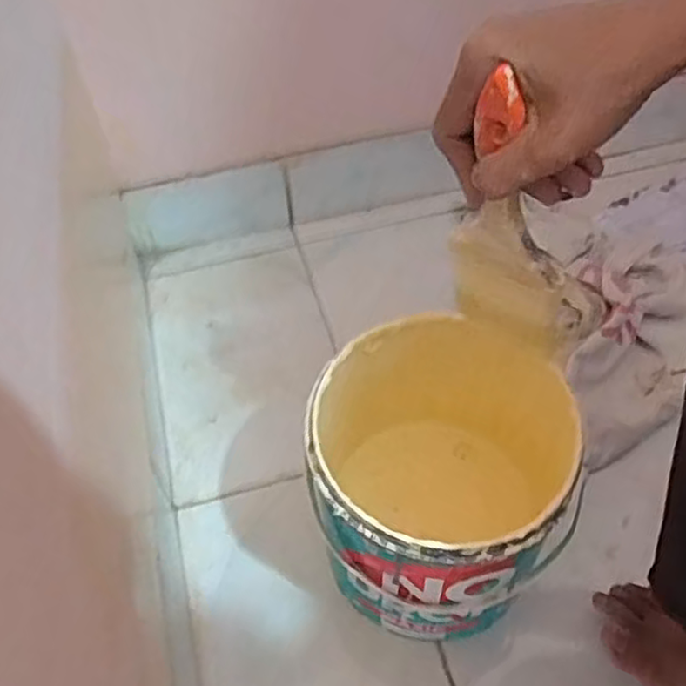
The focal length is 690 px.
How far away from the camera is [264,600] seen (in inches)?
22.35

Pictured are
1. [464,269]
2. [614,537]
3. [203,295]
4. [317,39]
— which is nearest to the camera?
[464,269]

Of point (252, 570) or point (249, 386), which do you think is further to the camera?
point (249, 386)

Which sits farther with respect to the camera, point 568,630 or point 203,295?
point 203,295

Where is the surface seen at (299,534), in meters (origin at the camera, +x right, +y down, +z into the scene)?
(-0.037, 0.165, 0.590)

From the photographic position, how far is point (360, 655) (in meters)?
0.55

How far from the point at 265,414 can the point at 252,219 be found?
27.9 cm

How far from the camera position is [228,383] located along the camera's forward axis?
71.1 cm

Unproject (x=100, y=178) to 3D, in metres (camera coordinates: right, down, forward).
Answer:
(-0.251, -0.171, 0.712)

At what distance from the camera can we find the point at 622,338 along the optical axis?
0.70 meters

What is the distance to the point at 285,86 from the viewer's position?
731 mm

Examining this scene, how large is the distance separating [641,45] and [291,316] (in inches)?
20.77

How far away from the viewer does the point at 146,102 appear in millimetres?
683

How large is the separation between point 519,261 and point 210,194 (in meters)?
0.55

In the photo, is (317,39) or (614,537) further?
(317,39)

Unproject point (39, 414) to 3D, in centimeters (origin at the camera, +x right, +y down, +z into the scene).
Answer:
(-13.2, 3.1, 30.0)

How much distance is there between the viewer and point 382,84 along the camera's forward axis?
2.505 ft

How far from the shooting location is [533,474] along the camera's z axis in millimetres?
611

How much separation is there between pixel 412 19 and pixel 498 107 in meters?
0.48

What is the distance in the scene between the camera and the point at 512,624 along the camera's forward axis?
550 mm

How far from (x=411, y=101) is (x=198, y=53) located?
9.59 inches

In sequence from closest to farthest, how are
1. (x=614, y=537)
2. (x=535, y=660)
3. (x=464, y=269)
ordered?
(x=464, y=269), (x=535, y=660), (x=614, y=537)

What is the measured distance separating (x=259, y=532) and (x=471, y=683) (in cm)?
20.7
